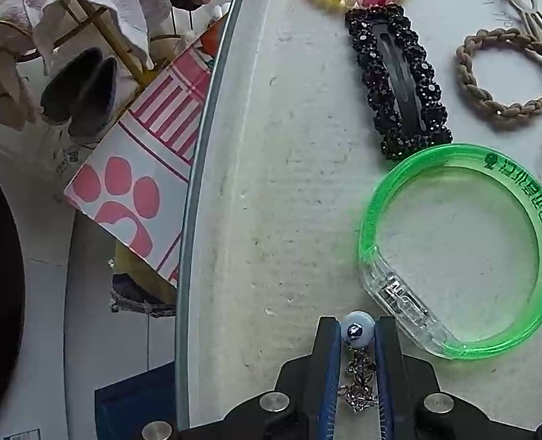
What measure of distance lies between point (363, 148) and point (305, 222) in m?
0.037

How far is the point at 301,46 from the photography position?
0.530 ft

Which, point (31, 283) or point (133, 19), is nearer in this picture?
point (133, 19)

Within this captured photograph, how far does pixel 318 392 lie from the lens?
8.4 cm

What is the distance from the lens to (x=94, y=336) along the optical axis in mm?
753

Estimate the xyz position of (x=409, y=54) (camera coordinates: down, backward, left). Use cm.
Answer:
(-7.1, -14.2, -5.5)

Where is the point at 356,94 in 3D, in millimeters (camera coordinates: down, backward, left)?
(-52, -151, -34)

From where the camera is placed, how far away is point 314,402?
0.081 metres

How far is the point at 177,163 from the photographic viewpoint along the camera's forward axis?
0.163 m

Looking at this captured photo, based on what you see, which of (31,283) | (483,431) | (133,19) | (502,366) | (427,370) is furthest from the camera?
(31,283)

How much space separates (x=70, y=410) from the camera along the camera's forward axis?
0.718m

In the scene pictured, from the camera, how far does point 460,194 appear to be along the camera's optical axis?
5.19 inches

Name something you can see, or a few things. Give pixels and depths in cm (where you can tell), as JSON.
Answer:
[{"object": "tray", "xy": [256, 204], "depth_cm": 14.7}, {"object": "green bangle", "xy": [463, 250]}]

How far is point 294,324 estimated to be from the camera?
5.28 inches

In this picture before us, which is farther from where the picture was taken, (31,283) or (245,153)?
(31,283)

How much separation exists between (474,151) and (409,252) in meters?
0.046

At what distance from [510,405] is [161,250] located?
15.4cm

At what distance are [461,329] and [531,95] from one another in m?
0.110
